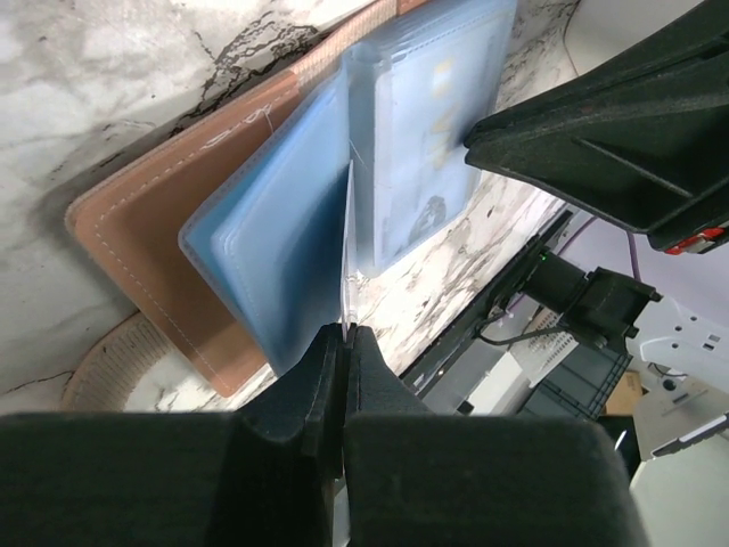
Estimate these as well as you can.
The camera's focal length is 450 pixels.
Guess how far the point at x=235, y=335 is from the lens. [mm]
~147 mm
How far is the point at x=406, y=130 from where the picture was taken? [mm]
~137 mm
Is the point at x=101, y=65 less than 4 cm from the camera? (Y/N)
N
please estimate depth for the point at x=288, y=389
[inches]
~3.6 in
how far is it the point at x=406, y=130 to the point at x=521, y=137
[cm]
~4.4 cm
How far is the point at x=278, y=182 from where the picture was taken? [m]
~0.098 m
